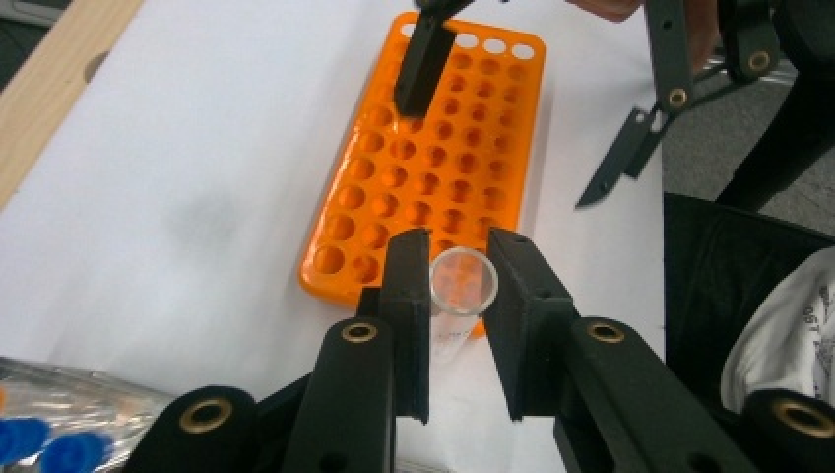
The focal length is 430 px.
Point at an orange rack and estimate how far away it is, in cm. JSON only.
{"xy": [430, 172], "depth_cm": 28.7}
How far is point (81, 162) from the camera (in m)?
0.35
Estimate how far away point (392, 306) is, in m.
0.08
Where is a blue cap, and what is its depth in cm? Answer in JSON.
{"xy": [77, 452], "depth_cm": 15.5}
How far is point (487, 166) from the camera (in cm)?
29.0
